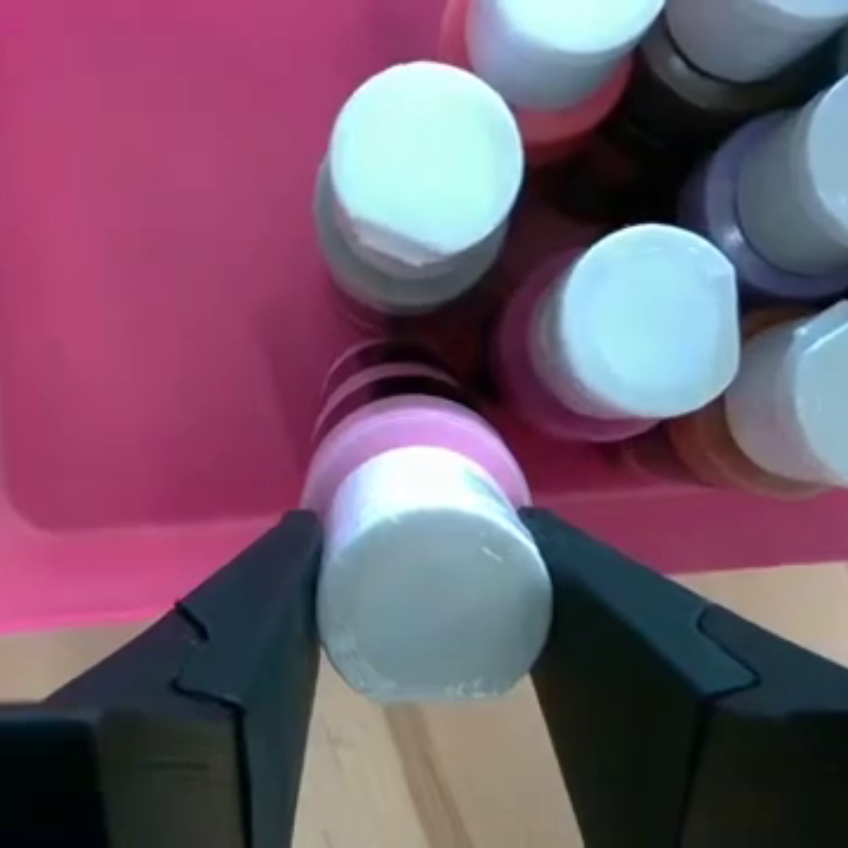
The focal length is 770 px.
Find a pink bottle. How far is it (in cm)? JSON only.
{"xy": [618, 342], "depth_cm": 10.4}
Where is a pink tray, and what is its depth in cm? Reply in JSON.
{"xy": [60, 330], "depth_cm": 20.4}
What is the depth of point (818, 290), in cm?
12.3
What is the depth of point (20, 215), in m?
0.204
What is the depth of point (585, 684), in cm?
8.1
